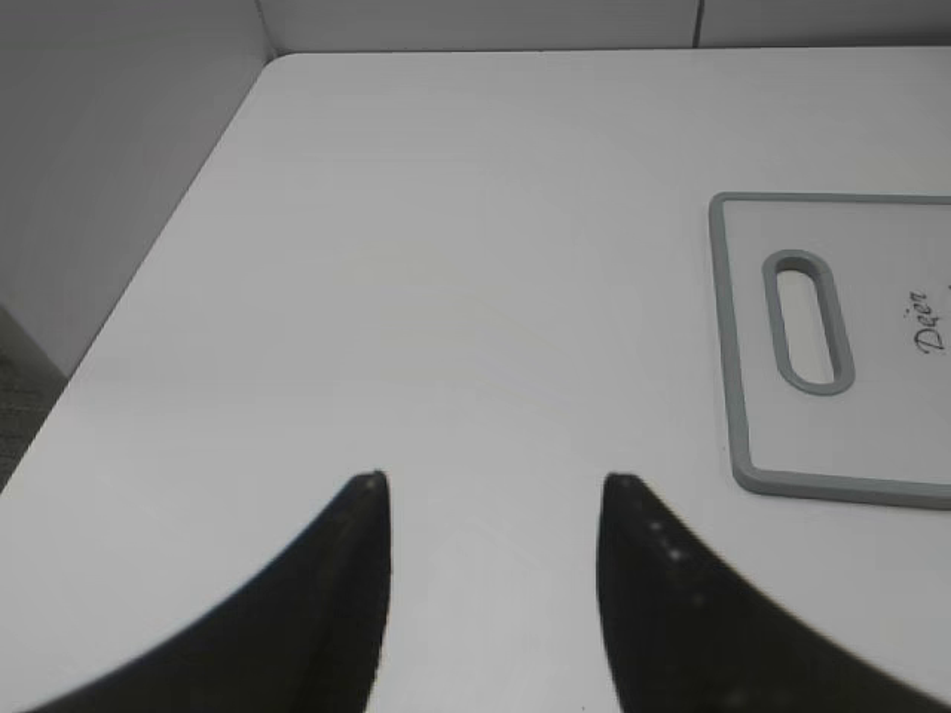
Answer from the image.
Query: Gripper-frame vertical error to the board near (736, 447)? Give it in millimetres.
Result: 111 down
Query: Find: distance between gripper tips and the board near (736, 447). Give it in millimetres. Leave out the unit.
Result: 283
